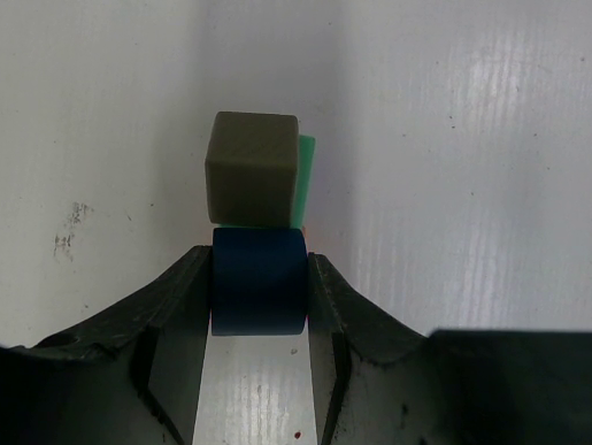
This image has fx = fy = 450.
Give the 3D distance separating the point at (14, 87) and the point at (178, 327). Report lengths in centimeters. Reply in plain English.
The point at (14, 87) and the point at (178, 327) sit about 16.3 cm from each other.
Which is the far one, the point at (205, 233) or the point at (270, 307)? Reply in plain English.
Measured from the camera, the farther of the point at (205, 233) and the point at (270, 307) is the point at (205, 233).
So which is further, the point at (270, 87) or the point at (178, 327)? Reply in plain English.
Measured from the camera, the farther of the point at (270, 87) and the point at (178, 327) is the point at (270, 87).
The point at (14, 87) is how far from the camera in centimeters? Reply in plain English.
Along the camera's viewing axis, the point at (14, 87) is 19.4 cm out.
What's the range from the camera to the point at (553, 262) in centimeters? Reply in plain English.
The distance between the lens and the point at (553, 262) is 21.3 cm.
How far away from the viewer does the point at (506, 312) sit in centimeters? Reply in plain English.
From the lens, the point at (506, 312) is about 21.2 cm away.
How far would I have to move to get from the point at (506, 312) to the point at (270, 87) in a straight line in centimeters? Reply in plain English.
Measured in 3D, the distance from the point at (506, 312) to the point at (270, 87) is 14.9 cm.
